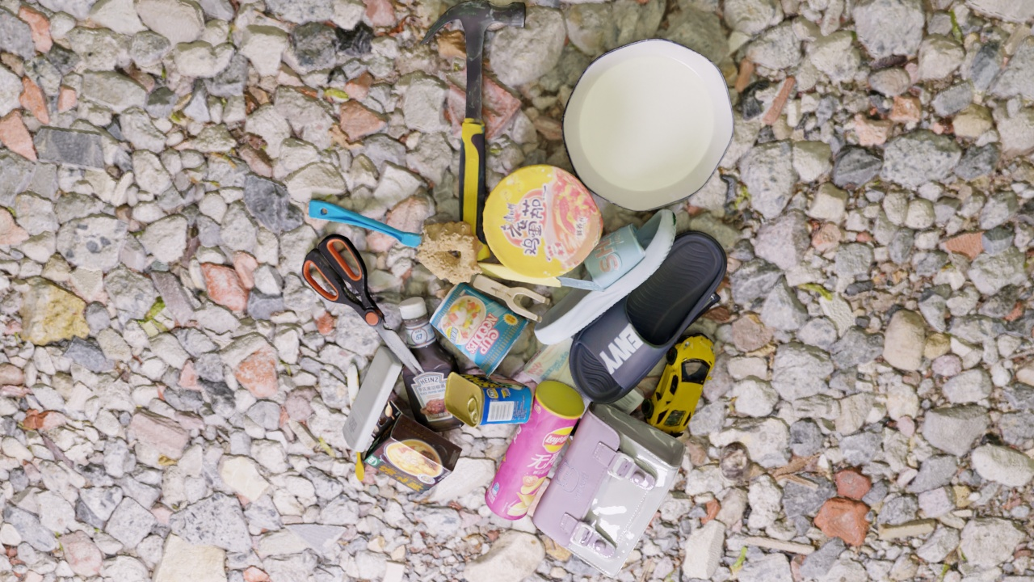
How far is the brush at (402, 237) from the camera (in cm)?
97.5
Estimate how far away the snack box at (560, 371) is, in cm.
104.5
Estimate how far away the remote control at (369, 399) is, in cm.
105.2
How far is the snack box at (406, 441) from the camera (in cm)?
106.4
